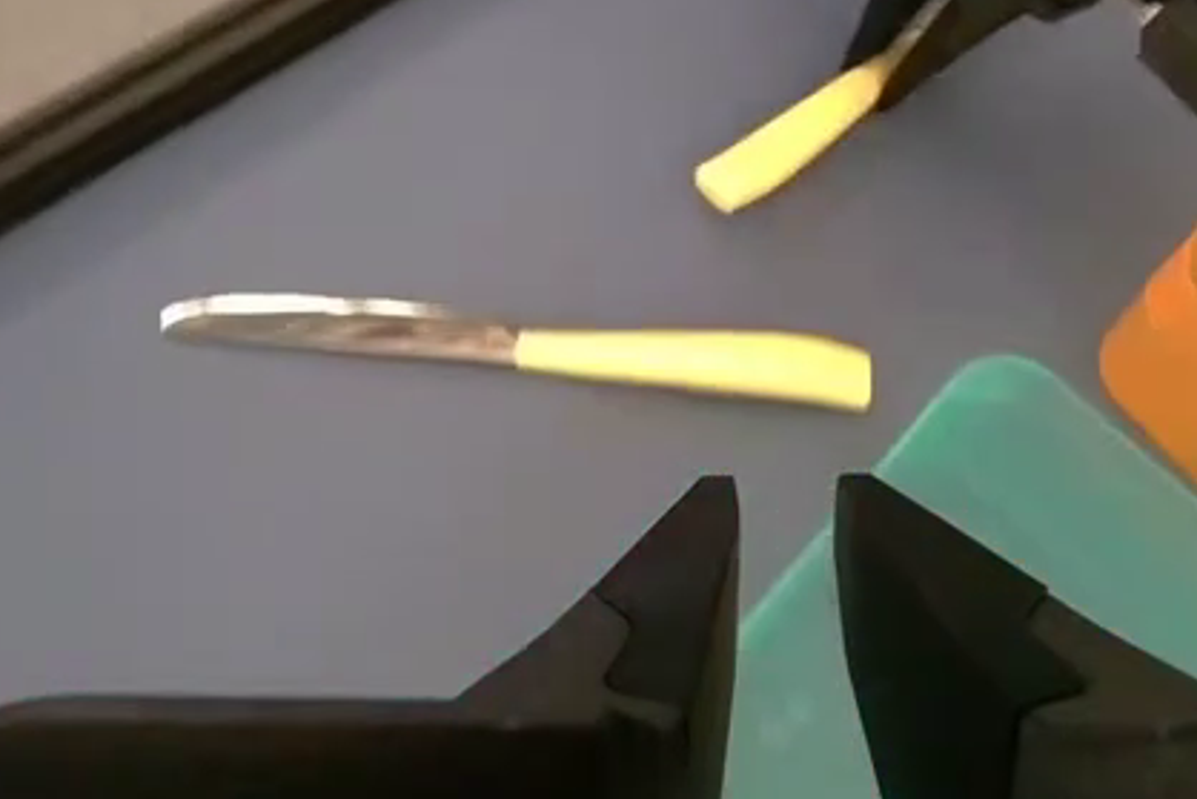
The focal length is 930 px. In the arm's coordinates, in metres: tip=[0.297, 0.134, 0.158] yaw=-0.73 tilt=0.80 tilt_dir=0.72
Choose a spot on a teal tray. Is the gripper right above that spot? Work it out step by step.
Teal tray: at (1015, 459)
Spot straight below the gripper: (668, 669)
Offset right in the image: about 0.094 m
Offset up in the image: about 0.053 m
Image right, in the arm's axes = (cos(yaw), sin(yaw)) = (cos(-0.73), sin(-0.73)) = (0.745, -0.667)
Image up, in the arm's axes = (-sin(yaw), cos(yaw)) = (0.667, 0.745)
Move = offset right * image right + offset up * image up = 0.094 * (0.745, -0.667) + 0.053 * (0.667, 0.745) = (0.105, -0.023) m
Goal = tip + move = (0.297, 0.134) + (0.105, -0.023) = (0.402, 0.111) m
Length of the move = sqrt(0.105^2 + (-0.023)^2) = 0.107 m
Lined up (within 0.02 m)? 0.107 >= 0.02, so no
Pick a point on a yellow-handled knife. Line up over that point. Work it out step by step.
Yellow-handled knife: at (754, 365)
Spot straight below the gripper: (668, 669)
Offset right in the image: about 0.024 m
Offset up in the image: about 0.087 m
Image right, in the arm's axes = (cos(yaw), sin(yaw)) = (cos(-0.73), sin(-0.73)) = (0.745, -0.667)
Image up, in the arm's axes = (-sin(yaw), cos(yaw)) = (0.667, 0.745)
Move = offset right * image right + offset up * image up = 0.024 * (0.745, -0.667) + 0.087 * (0.667, 0.745) = (0.076, 0.049) m
Goal = tip + move = (0.297, 0.134) + (0.076, 0.049) = (0.373, 0.183) m
Length of the move = sqrt(0.076^2 + 0.049^2) = 0.090 m
Already lined up (within 0.02 m)? 0.090 >= 0.02, so no
